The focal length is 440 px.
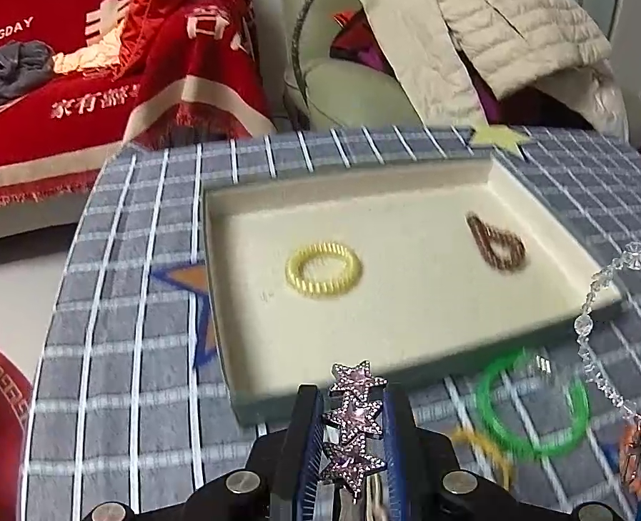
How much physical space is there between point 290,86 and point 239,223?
0.693m

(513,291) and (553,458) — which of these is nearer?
(553,458)

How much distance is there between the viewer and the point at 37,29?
3.762 ft

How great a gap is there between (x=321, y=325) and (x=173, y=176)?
0.842 ft

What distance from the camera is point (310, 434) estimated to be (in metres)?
0.089

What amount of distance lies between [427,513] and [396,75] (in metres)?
0.822

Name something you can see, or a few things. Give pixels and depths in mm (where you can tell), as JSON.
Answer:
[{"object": "green bangle", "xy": [533, 402]}, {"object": "yellow coil bracelet", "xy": [324, 269]}, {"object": "brown beaded bracelet", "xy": [497, 243]}, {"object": "clear crystal bead bracelet", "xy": [628, 339]}, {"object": "pink star hair clip", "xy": [354, 425], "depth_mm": 110}, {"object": "shallow cream tray", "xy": [235, 254], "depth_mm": 351}]

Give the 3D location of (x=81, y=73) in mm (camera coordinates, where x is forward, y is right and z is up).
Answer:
(1059, -695, 542)

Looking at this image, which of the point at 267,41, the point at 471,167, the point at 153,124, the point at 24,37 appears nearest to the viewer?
the point at 471,167

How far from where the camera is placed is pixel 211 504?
66 millimetres

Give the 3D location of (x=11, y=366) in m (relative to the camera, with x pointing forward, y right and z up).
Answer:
(0.490, -0.433, -0.138)

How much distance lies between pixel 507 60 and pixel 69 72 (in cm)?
119.1

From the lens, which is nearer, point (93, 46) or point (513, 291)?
point (513, 291)

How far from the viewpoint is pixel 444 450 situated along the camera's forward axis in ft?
0.280

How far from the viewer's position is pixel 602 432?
8.95 inches

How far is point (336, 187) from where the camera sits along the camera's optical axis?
40.0cm

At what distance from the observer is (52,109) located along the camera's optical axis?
900 millimetres

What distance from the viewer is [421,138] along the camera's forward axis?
0.515 m
